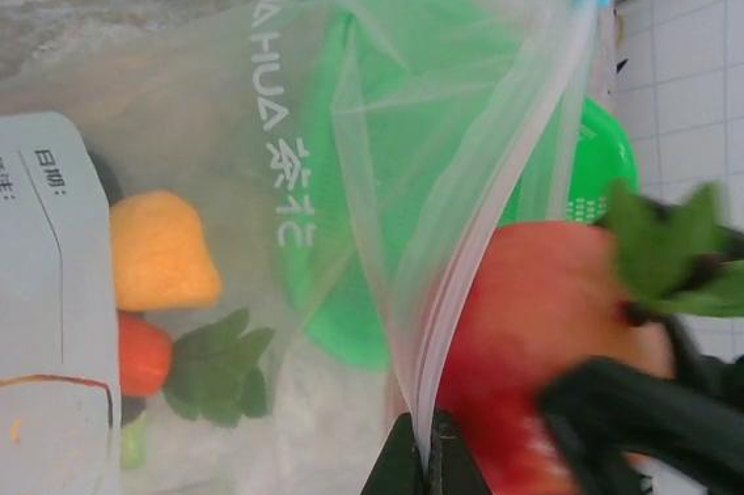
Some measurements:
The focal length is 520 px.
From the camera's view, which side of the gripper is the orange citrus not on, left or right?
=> right
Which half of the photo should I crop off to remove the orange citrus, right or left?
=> left
